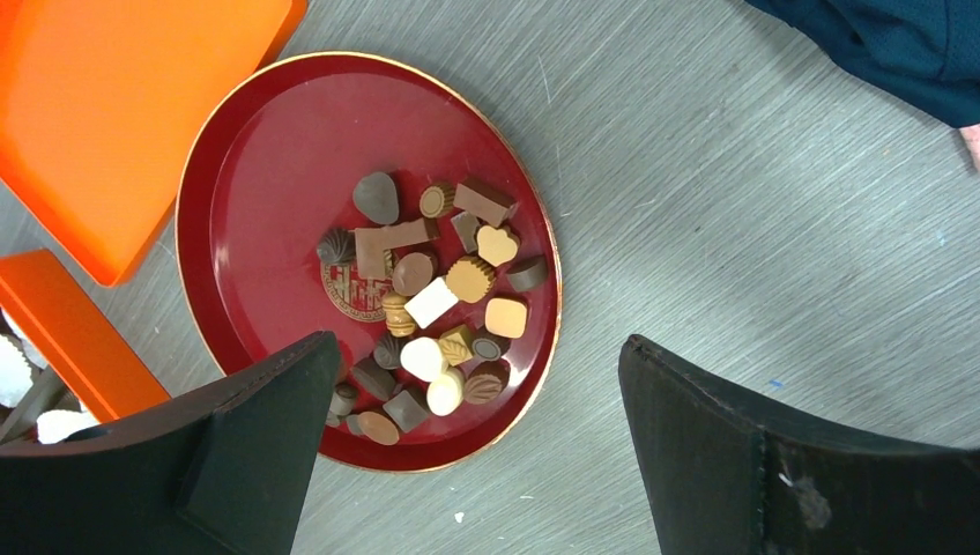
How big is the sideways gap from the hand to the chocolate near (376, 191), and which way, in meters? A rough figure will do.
0.07 meters to the left
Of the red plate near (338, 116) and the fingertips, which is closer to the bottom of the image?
The fingertips
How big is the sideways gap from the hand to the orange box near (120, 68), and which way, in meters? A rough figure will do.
0.28 meters to the left
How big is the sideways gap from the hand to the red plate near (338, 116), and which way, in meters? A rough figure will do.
0.10 meters to the left
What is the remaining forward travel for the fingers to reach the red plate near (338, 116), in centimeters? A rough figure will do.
Approximately 22 centimeters
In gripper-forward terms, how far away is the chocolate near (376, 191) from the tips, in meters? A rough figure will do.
Approximately 0.17 meters
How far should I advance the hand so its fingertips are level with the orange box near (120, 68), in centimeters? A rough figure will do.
Approximately 29 centimeters
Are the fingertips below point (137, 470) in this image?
No
